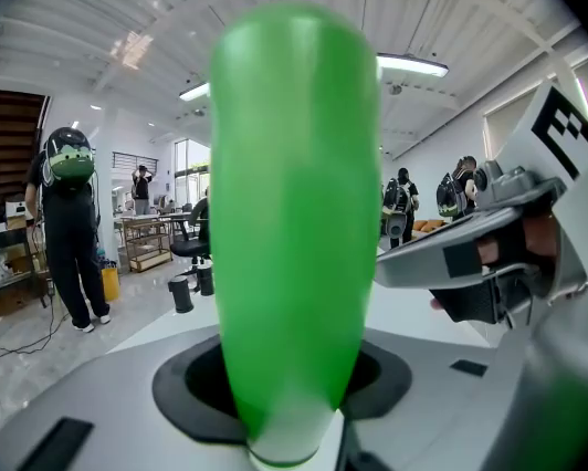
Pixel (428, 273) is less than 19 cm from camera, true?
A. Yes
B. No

A

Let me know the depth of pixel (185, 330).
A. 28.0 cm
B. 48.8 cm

A

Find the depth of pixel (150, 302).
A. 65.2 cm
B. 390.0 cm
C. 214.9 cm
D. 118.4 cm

D

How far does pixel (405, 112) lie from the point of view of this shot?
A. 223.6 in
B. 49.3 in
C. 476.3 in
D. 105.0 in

D

